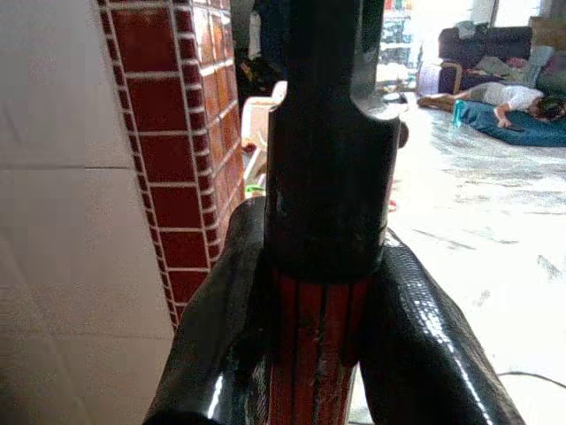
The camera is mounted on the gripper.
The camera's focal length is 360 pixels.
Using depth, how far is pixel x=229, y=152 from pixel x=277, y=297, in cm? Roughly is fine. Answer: Approximately 37 centimetres.
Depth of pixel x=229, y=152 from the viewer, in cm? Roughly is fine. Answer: Approximately 42 centimetres.
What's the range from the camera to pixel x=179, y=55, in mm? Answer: Approximately 287 millimetres.
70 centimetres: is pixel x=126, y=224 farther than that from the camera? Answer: No.
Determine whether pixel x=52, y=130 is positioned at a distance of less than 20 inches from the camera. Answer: Yes.
